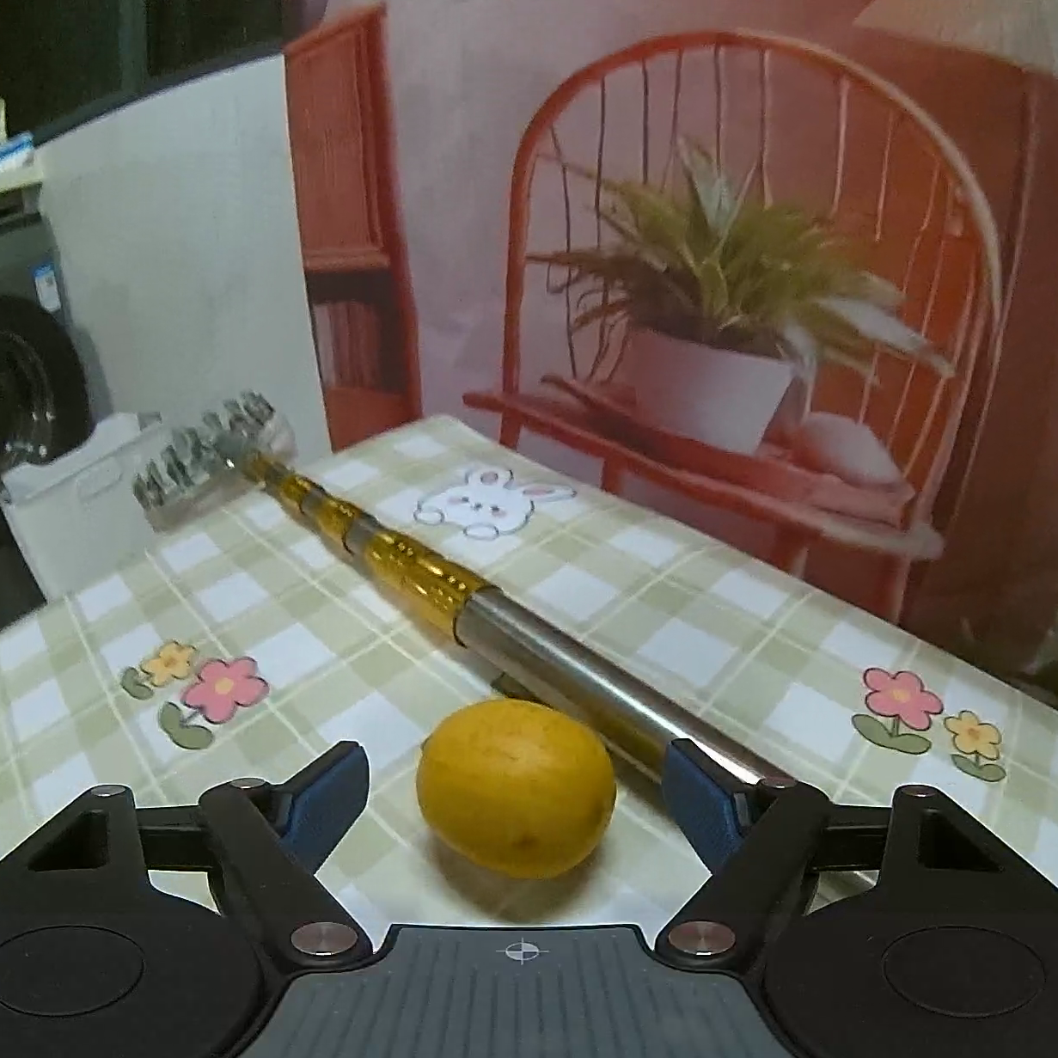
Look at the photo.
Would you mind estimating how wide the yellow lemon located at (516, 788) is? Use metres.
I'd say 0.060 metres.
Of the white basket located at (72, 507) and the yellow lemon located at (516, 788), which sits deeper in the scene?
It would be the white basket.
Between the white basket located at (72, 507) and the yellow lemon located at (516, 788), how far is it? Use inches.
I'd say 41.3 inches.
